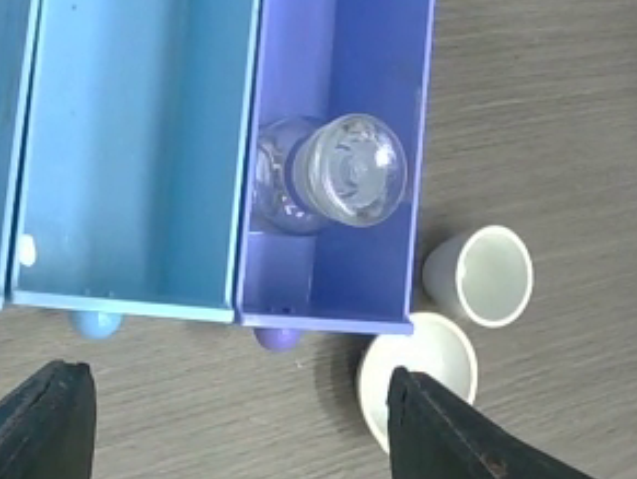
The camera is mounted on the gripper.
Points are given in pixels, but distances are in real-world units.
The distance from point (366, 193) to point (309, 453) is 15 cm.
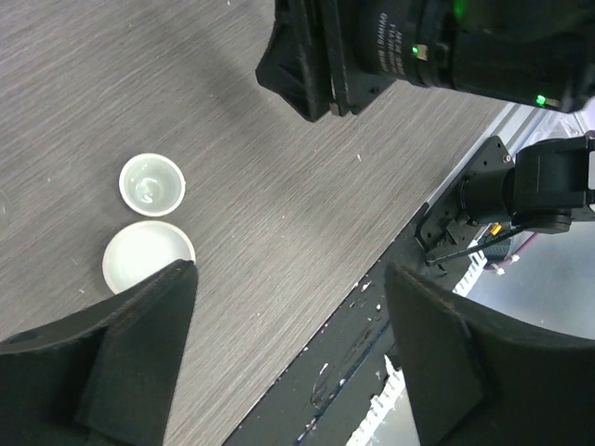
The distance from point (10, 191) to point (279, 123) is 22 cm.
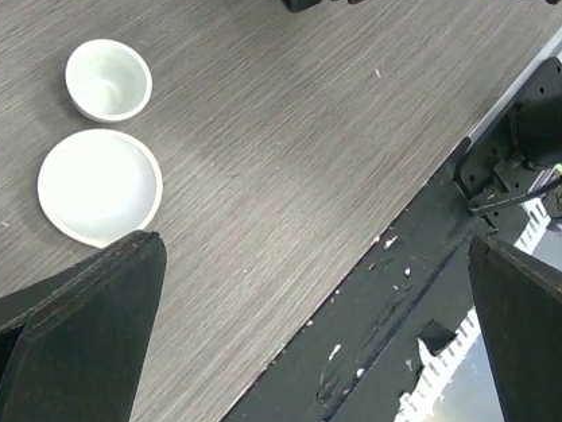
The distance from point (456, 27) to point (457, 289) is 24 cm.
